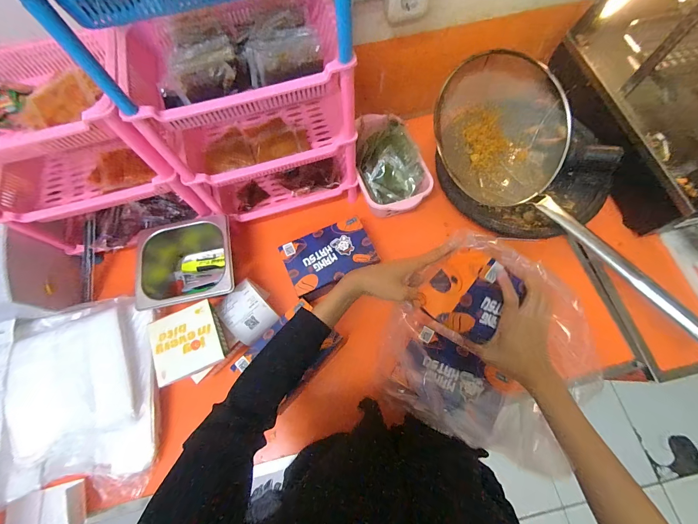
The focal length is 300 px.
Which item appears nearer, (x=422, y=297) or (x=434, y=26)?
(x=422, y=297)

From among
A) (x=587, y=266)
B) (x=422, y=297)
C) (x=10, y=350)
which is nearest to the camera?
(x=422, y=297)

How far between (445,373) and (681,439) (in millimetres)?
1330

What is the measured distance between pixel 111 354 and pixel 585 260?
90.2cm

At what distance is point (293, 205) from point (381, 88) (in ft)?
1.352

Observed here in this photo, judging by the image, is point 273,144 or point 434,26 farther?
point 434,26

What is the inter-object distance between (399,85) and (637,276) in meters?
0.671

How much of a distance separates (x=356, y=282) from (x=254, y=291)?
243 millimetres

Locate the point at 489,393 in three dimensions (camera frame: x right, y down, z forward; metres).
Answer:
(0.226, 0.210, 0.486)

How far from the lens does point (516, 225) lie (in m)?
0.604

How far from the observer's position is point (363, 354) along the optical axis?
1.858 ft

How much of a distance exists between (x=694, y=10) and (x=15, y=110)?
3.384 ft

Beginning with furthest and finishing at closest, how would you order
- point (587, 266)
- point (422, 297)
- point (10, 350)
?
1. point (587, 266)
2. point (10, 350)
3. point (422, 297)

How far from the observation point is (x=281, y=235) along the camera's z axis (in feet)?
2.254

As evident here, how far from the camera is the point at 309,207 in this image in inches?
27.05

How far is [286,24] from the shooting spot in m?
0.437

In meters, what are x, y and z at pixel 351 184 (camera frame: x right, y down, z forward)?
(0.005, -0.162, 0.633)

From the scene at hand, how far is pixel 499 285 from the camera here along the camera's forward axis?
1.334 feet

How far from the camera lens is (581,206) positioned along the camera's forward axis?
612 millimetres

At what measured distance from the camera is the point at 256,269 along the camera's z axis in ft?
2.207

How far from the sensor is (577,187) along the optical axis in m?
0.640

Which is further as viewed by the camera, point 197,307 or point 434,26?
point 434,26

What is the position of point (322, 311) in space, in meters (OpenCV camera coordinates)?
(-0.034, 0.064, 0.392)
